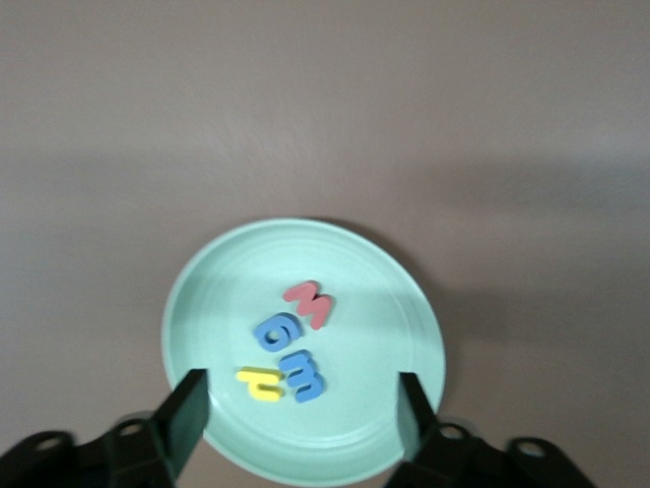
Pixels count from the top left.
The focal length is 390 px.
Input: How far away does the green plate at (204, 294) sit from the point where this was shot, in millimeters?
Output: about 289 millimeters
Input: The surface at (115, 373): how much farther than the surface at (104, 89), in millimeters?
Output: about 46 millimeters
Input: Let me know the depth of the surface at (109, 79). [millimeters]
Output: about 285 millimeters
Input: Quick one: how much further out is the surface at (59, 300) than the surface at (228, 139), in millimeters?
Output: about 51 millimeters
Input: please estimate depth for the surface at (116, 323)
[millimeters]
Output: about 323 millimeters
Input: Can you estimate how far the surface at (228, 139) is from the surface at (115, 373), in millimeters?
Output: about 221 millimeters
